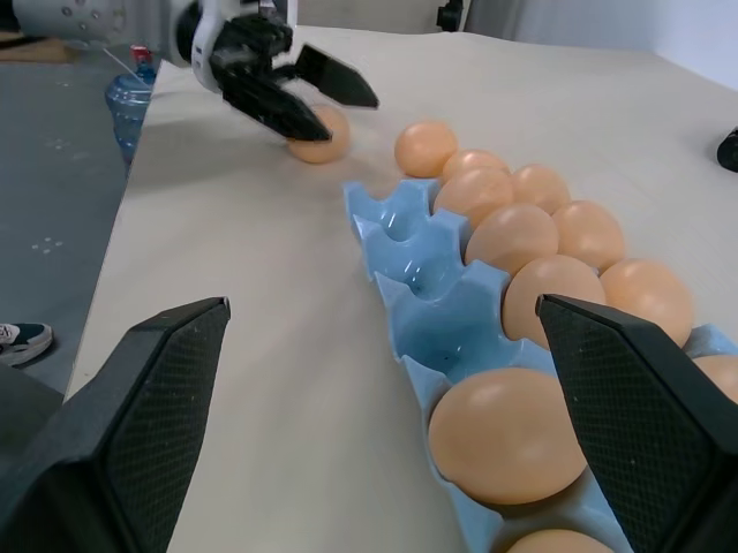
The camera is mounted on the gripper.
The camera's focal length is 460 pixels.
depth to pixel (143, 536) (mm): 62
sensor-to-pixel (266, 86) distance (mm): 302
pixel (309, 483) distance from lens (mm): 160
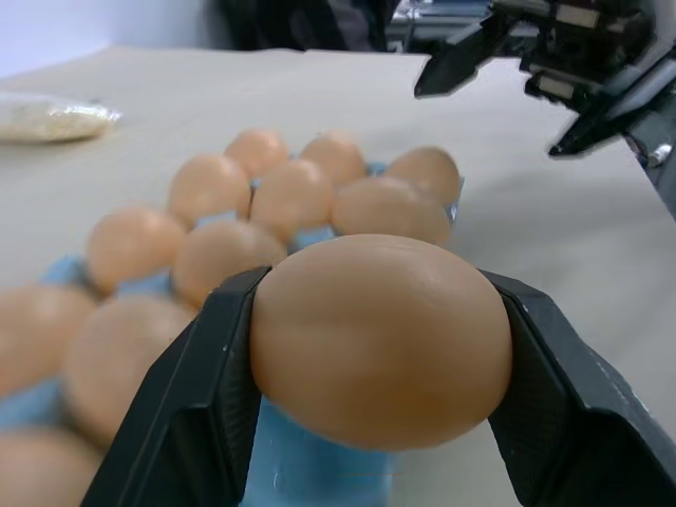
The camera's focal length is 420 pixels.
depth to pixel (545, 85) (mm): 228
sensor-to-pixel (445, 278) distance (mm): 74
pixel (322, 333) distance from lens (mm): 69
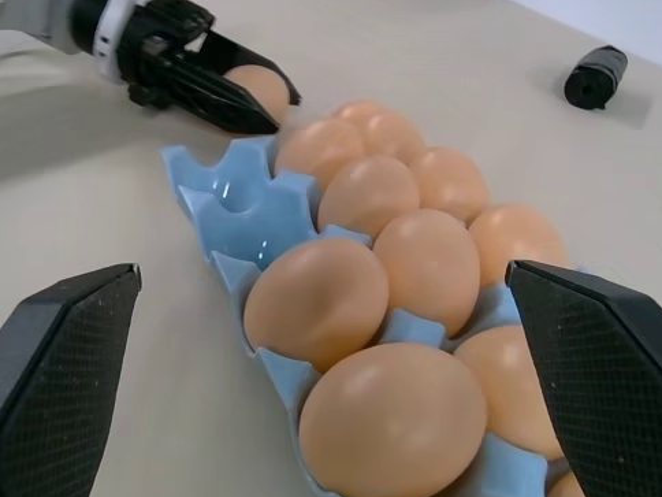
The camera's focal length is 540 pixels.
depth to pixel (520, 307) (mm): 101
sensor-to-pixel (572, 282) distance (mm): 85
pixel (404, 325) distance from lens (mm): 177
